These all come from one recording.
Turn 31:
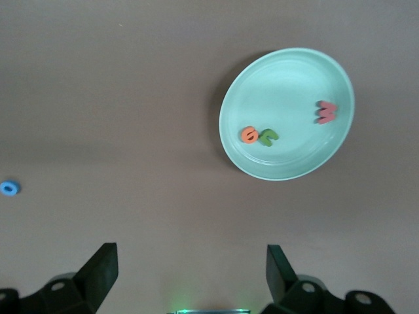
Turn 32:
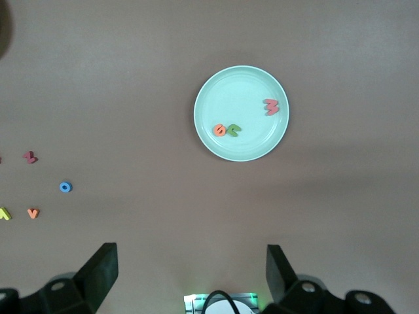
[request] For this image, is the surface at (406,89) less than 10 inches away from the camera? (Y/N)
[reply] N
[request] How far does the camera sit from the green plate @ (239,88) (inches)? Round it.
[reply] about 21 inches
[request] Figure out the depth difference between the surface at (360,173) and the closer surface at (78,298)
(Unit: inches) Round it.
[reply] about 19 inches
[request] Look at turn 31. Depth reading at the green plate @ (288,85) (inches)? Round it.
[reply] about 14 inches
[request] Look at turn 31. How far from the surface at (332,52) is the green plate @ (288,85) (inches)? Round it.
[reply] about 3 inches
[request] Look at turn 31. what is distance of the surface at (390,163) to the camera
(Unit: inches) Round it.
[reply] about 18 inches
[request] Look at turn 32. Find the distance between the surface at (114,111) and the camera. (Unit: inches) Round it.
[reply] about 22 inches
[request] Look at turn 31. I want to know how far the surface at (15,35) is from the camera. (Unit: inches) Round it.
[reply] about 12 inches
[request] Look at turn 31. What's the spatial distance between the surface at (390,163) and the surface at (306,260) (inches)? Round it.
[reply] about 10 inches
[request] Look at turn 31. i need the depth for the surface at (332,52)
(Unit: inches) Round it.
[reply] about 14 inches
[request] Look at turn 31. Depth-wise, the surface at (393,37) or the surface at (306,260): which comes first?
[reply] the surface at (393,37)
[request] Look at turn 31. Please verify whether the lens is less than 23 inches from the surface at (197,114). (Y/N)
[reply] Y
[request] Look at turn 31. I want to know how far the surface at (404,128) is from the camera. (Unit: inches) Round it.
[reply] about 16 inches
